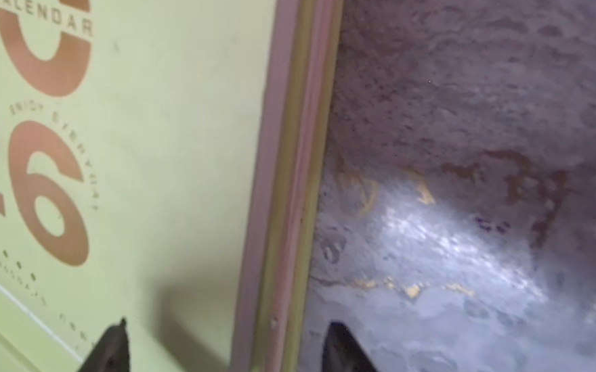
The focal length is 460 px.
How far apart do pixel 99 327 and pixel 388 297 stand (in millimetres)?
84

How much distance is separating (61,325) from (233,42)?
0.10 meters

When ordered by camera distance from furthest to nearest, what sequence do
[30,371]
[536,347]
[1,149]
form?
[30,371] → [536,347] → [1,149]

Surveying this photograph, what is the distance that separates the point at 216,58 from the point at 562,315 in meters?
0.11

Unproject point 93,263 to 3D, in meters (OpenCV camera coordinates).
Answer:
(-0.052, 0.018, 0.115)

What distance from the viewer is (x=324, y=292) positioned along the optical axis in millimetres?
162

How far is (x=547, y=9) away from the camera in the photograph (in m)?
0.11

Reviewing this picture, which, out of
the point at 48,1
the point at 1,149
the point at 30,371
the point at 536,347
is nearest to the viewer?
the point at 48,1

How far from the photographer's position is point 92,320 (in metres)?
0.12

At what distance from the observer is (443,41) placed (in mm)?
120

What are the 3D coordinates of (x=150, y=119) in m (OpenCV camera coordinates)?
(-0.030, -0.013, 0.088)

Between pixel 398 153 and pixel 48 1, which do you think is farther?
pixel 398 153

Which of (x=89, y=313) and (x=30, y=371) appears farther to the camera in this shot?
(x=30, y=371)

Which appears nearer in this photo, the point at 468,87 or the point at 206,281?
the point at 206,281

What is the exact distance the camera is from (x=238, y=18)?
72 millimetres

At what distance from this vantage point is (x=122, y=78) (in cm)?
8.7

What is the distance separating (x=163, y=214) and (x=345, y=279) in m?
0.08

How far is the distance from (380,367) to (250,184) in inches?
3.85

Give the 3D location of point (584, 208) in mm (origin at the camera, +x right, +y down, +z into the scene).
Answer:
(64, 3, 122)

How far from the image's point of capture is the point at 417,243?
0.14 m

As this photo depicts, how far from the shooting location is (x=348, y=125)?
0.14 meters

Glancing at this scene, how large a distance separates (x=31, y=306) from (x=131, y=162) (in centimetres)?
7.6

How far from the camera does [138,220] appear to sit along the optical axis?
101 mm
